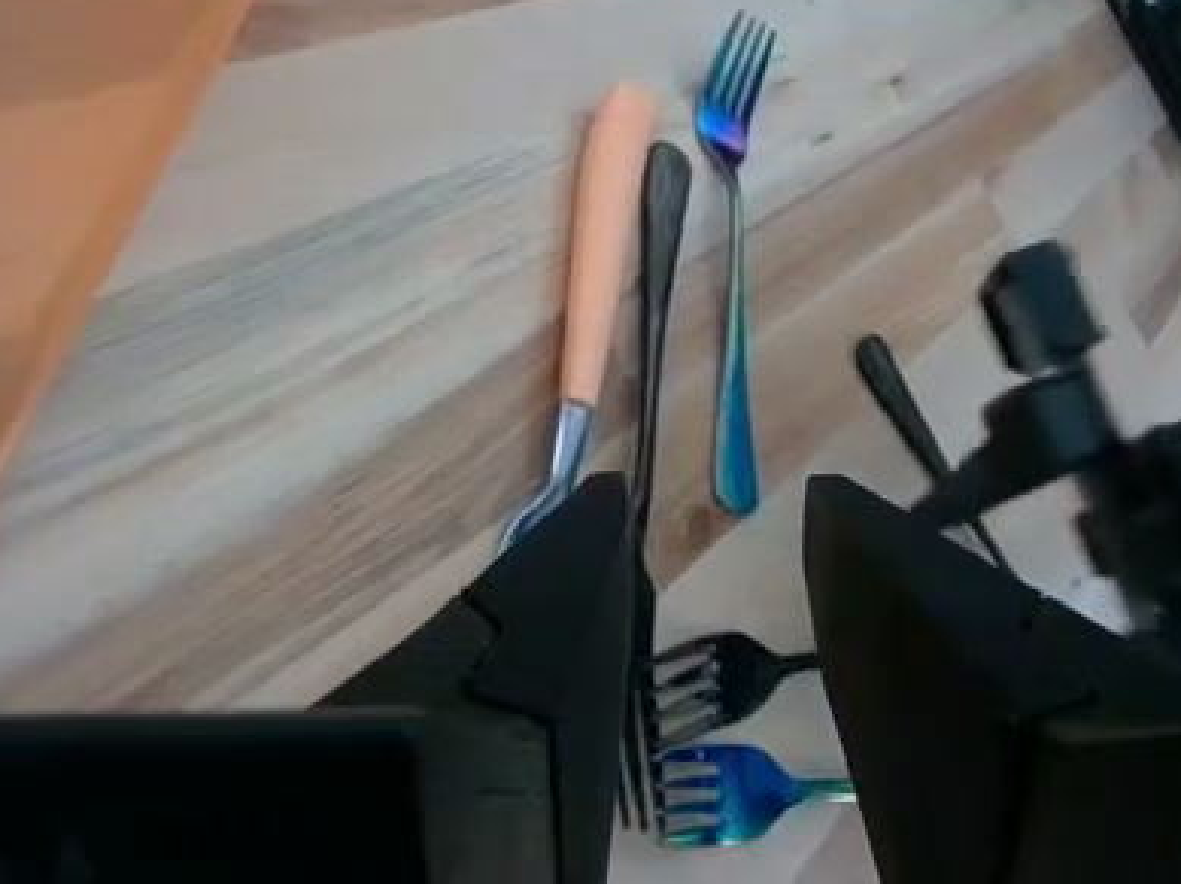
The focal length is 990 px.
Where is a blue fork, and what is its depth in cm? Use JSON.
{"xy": [730, 791], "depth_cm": 26.2}
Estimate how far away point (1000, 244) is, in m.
0.464
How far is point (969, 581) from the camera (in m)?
0.078
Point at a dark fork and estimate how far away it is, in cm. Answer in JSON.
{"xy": [718, 672], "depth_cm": 27.7}
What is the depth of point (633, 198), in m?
0.304
